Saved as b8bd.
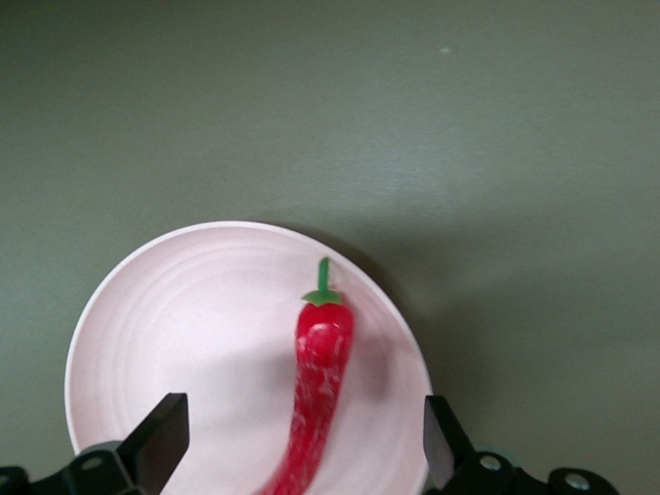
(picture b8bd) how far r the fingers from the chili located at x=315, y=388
I estimate 1.2 inches.
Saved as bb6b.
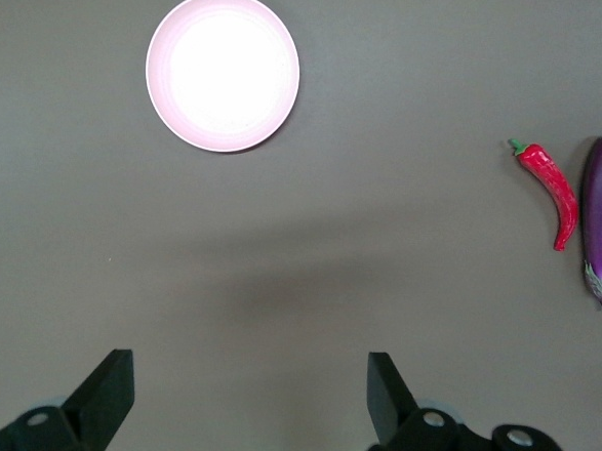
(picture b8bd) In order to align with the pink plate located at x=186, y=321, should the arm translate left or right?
Left, judging by the image.
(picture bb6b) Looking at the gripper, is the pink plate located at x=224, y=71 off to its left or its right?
That's left.
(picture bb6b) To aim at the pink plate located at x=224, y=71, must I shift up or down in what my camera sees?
The answer is up.
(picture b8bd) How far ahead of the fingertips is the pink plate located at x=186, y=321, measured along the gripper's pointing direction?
That'd be 2.4 inches.
